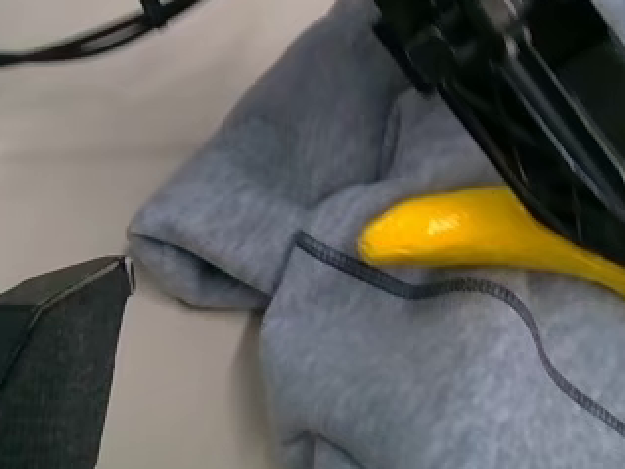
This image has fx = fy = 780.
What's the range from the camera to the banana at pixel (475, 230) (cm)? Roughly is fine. 21 cm.
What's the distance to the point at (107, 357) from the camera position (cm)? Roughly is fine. 10 cm.
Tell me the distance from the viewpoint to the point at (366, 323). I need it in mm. 228 mm.
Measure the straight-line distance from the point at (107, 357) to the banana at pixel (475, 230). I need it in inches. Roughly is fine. 5 in.
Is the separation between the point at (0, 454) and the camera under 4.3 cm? Nope.
